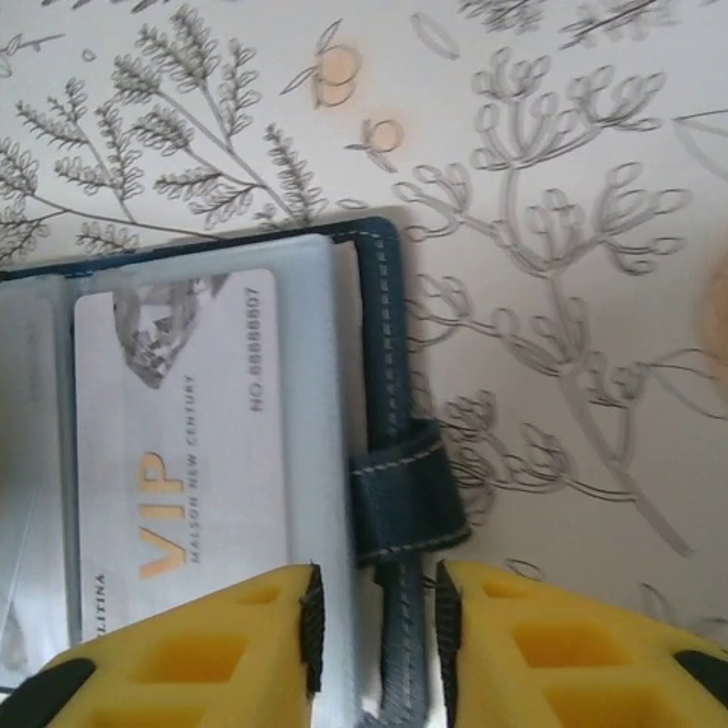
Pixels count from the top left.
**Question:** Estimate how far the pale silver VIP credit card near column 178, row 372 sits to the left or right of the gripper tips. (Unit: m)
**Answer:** left: 0.042

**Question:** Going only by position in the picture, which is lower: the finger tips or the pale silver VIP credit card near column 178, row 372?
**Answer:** the finger tips

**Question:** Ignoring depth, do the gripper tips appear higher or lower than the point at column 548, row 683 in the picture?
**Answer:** higher

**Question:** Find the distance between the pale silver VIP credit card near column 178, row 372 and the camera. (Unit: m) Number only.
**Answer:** 0.125

